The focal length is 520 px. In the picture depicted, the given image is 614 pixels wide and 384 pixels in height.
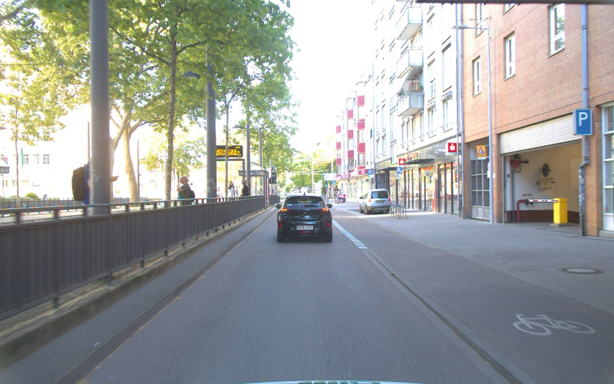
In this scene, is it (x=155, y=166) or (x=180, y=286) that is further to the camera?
(x=155, y=166)

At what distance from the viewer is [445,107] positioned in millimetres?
31681

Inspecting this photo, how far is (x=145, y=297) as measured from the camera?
22.7 feet

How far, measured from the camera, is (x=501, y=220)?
23.6 m

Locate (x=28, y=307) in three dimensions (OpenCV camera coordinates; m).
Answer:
(-2.46, 0.98, 4.49)

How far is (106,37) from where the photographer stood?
6.93 meters

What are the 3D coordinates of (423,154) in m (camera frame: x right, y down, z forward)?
(7.89, -2.35, 36.68)

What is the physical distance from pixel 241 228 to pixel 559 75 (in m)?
12.6

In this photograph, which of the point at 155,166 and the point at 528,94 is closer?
the point at 528,94

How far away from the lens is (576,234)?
17.4 m

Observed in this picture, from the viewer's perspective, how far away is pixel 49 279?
4.83 meters

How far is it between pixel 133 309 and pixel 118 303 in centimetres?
25

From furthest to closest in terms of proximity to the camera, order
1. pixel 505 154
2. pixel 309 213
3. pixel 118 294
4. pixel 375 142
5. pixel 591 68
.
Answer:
1. pixel 375 142
2. pixel 505 154
3. pixel 591 68
4. pixel 309 213
5. pixel 118 294

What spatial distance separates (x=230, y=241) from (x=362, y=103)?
50649mm

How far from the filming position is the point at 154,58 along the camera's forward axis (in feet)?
39.0

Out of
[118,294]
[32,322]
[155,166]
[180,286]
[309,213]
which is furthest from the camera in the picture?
[155,166]

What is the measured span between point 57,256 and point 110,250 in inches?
60.2

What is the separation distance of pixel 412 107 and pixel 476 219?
37.6 feet

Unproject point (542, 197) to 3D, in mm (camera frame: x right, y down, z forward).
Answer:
(10744, 375, 24066)

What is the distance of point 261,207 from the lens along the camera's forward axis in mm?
31308

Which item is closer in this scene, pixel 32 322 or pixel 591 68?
pixel 32 322

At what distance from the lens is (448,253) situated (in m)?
13.1

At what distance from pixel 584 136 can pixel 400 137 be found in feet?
91.3
